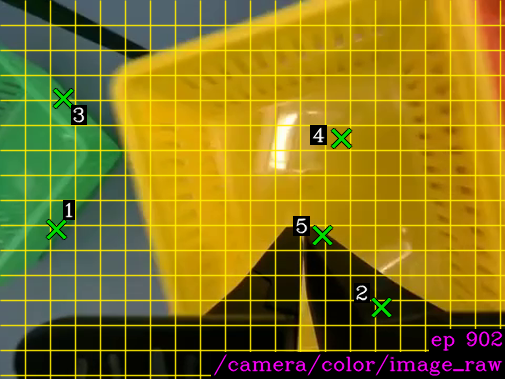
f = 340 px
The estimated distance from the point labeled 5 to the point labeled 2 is 4 centimeters.
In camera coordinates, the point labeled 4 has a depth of 17 centimeters.
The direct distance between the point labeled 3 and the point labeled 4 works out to 19 centimeters.
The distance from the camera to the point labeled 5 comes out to 10 centimeters.
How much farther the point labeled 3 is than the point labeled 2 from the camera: 18 centimeters.
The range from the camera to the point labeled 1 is 26 centimeters.
